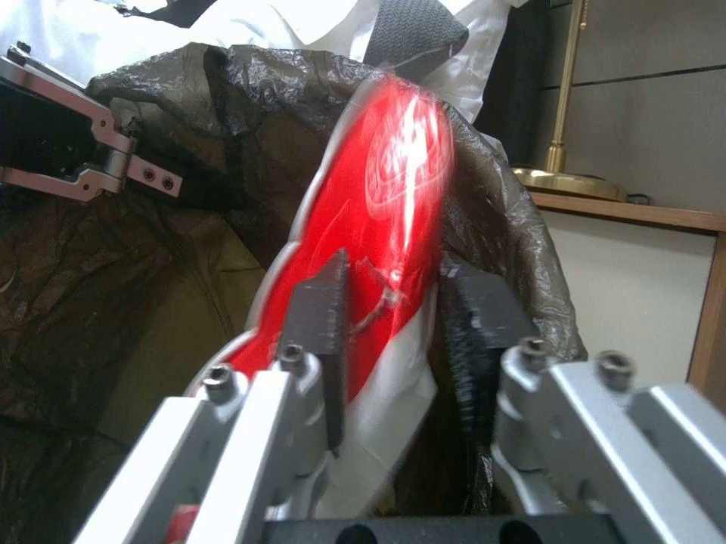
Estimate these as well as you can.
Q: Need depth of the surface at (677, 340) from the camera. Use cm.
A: 32.5
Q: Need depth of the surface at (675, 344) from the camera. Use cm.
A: 32.7
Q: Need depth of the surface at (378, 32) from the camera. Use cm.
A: 53.5
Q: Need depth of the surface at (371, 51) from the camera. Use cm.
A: 54.4
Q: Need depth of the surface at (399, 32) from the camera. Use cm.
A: 54.2
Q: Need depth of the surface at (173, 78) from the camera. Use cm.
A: 17.4
